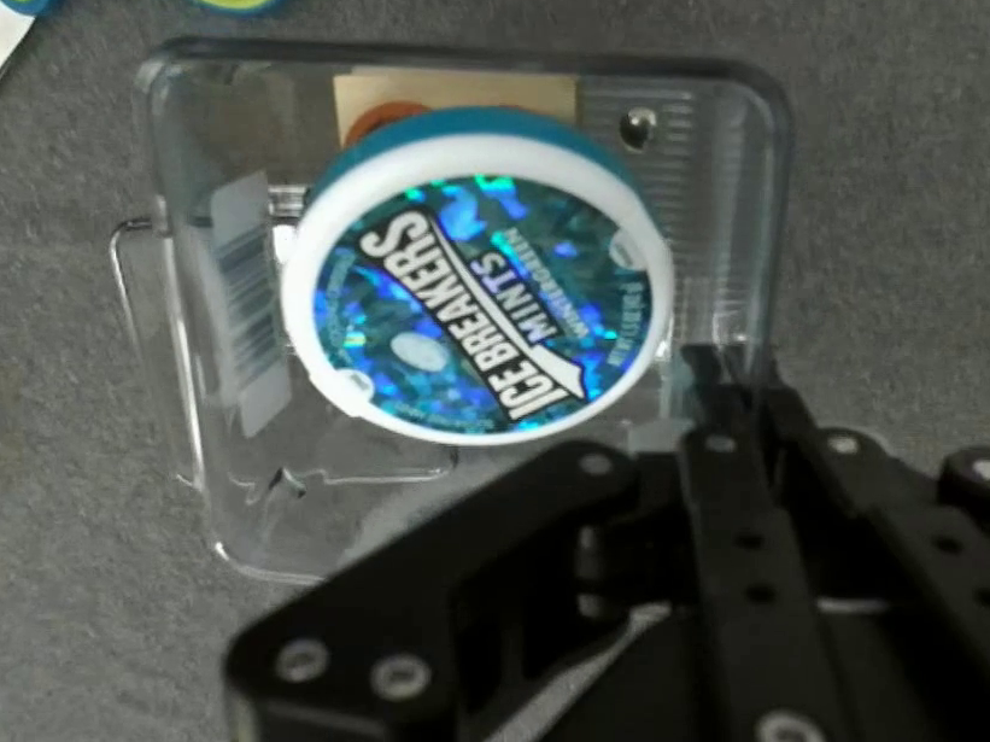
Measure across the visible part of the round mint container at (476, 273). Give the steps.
Actual size ≈ 7.0 cm
Edge pixels: (282, 276), (672, 276)
Size in pixels = 672 - 282 = 390 px
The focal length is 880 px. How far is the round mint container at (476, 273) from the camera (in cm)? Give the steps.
Depth = focal length * actual size / size in pixels = 880 * 7.0 / 390 = 15.8 cm
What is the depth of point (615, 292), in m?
0.163
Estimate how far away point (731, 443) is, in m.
0.127
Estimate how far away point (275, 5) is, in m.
0.312
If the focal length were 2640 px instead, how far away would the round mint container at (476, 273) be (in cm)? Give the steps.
Depth = focal length * actual size / size in pixels = 2640 * 7.0 / 390 = 47.4 cm
